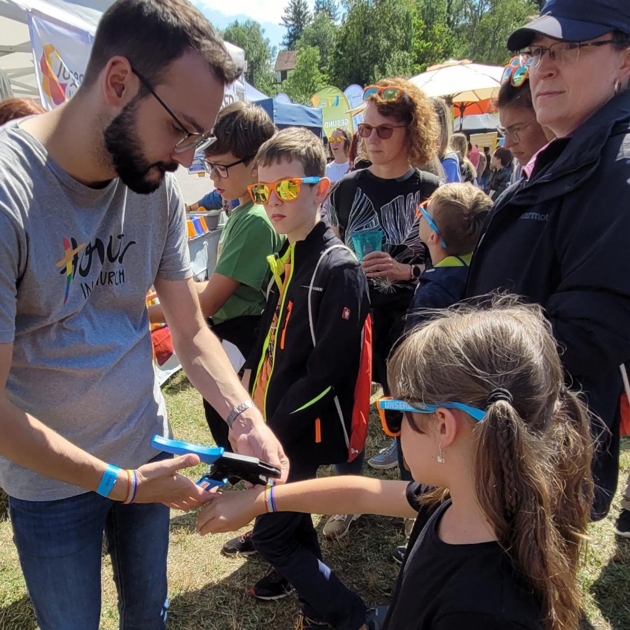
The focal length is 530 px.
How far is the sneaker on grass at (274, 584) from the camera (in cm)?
251.6
